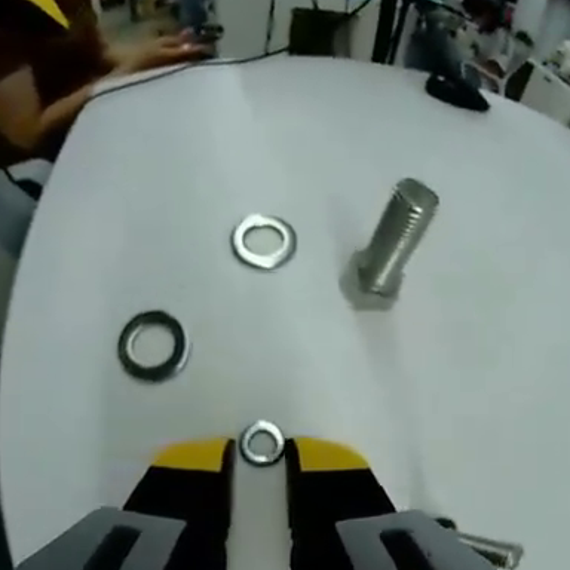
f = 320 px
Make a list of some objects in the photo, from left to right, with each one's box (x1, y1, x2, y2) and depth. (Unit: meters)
1. black metal ring: [117, 310, 189, 383], 0.141 m
2. silver metal washer: [232, 214, 295, 270], 0.165 m
3. silver metal washer: [239, 420, 285, 468], 0.126 m
4. silver metal bolt: [341, 178, 439, 310], 0.140 m
5. black computer mouse: [425, 73, 490, 113], 0.269 m

